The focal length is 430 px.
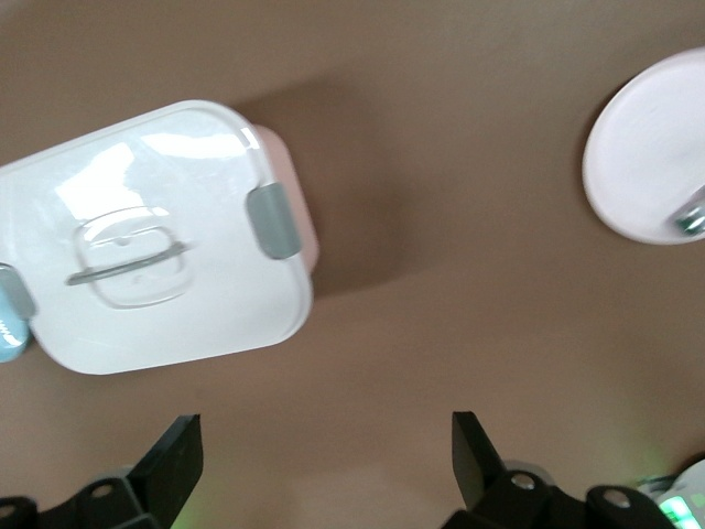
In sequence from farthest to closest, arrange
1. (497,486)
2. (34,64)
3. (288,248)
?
1. (34,64)
2. (288,248)
3. (497,486)

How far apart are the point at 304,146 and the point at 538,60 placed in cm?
26.7

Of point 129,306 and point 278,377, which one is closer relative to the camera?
point 129,306

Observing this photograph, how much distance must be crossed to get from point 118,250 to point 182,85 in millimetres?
220

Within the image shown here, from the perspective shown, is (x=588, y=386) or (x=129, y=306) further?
(x=588, y=386)

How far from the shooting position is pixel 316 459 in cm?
67.7

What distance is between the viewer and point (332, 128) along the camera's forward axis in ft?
1.623

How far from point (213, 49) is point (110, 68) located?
0.139m

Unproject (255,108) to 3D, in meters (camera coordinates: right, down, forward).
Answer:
(-0.118, -0.186, 0.502)

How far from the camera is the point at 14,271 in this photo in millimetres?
453

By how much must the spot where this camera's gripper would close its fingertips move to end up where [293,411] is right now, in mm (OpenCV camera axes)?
(-83, 163, 488)

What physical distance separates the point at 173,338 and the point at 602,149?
1.621ft

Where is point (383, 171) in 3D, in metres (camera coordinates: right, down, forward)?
(0.034, -0.111, 0.501)

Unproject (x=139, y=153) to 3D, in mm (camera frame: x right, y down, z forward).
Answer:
(-195, -102, 382)

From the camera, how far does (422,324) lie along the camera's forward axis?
561mm

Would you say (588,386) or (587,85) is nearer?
(587,85)

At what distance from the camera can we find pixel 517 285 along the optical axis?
0.519m

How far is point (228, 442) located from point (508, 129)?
2.052 feet

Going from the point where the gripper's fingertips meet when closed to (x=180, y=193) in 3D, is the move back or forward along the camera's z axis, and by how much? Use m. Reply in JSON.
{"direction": "forward", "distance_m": 0.227}

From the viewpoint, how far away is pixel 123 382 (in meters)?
0.696

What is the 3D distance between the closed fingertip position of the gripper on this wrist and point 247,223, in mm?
261

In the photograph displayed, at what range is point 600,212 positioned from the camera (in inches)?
17.93

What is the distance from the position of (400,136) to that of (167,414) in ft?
1.902

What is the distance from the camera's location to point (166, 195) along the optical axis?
0.394 meters

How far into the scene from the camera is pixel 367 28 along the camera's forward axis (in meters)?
0.452

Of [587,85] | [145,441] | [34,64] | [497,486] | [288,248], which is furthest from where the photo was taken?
[145,441]

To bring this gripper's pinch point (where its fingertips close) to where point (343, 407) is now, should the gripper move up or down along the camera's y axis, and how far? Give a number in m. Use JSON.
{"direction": "down", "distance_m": 0.149}
